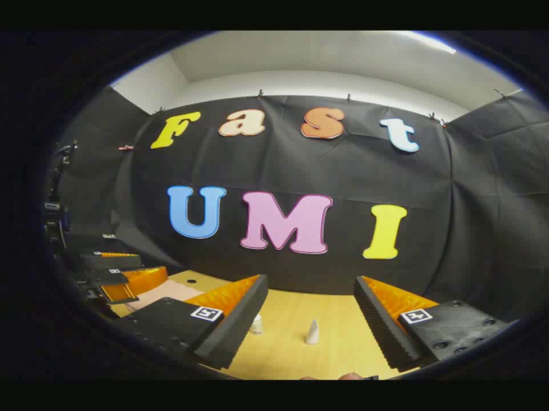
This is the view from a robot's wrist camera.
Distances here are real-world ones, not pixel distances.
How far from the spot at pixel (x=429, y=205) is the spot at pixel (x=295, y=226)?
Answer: about 65.0 cm
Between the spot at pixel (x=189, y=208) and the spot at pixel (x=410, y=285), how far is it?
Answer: about 123.6 cm
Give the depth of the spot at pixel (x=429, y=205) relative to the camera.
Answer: about 55.5 cm
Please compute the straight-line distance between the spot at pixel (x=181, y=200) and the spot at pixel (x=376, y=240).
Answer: about 95.3 cm
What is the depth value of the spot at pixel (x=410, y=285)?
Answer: about 57.7 cm
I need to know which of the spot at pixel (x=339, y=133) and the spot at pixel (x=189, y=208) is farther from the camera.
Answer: the spot at pixel (x=189, y=208)
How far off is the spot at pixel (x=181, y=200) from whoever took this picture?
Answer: about 79.4 cm
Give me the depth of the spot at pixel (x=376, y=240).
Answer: about 62.5 cm
